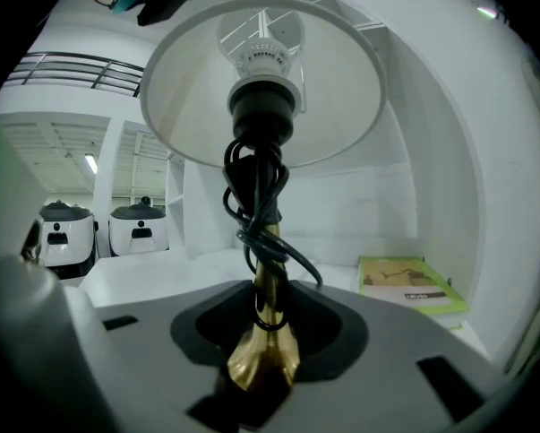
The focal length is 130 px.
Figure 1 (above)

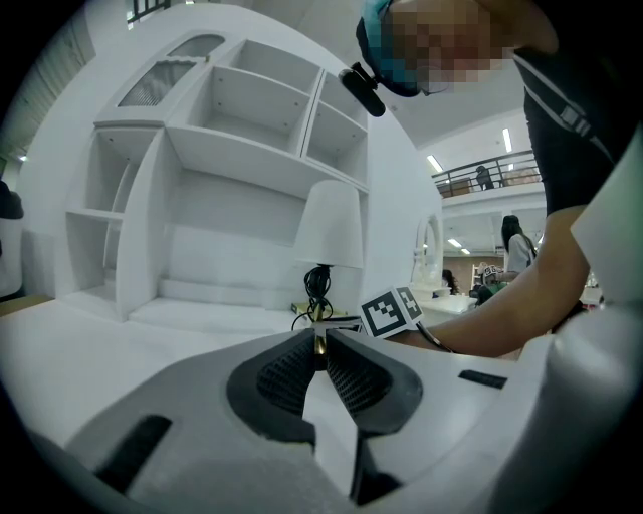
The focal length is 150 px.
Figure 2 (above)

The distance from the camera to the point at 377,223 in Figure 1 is 0.312 meters.
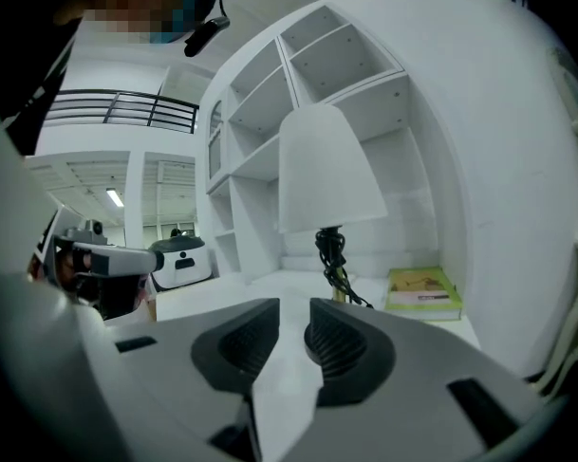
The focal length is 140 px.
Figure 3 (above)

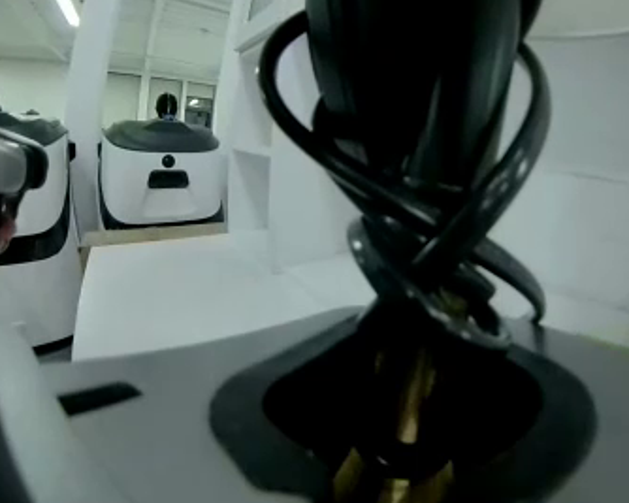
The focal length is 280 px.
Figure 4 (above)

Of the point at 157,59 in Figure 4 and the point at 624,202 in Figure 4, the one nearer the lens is the point at 624,202 in Figure 4.
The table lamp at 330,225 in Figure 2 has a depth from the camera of 0.262 meters.
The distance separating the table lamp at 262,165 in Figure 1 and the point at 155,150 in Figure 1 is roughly 3.448 meters.
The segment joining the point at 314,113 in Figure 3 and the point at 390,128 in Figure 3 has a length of 0.414 meters.
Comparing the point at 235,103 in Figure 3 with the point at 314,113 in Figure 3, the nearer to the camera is the point at 314,113 in Figure 3.
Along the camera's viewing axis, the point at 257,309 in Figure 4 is 0.515 meters out.
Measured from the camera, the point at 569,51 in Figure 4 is 0.235 meters away.
